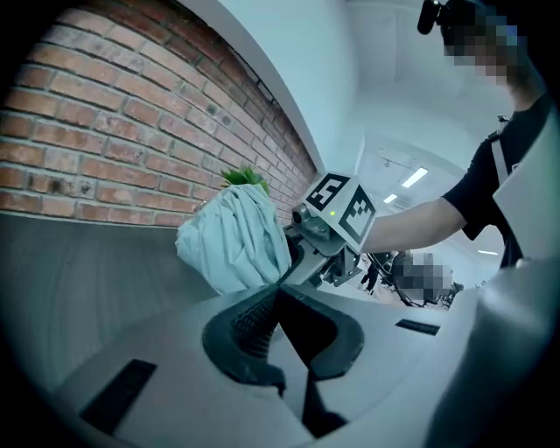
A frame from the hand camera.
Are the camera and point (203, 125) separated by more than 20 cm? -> Yes
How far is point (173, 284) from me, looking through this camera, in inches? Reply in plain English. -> The distance from the camera to point (173, 284) is 8.6 in.
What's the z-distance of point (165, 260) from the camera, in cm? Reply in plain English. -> The depth of point (165, 260) is 26.4 cm.
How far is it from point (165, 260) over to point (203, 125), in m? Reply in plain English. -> The Euclidean distance from point (165, 260) to point (203, 125) measures 0.444 m.
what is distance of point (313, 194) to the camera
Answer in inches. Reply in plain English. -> Point (313, 194) lies at roughly 6.9 in from the camera.
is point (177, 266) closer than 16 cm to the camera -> No
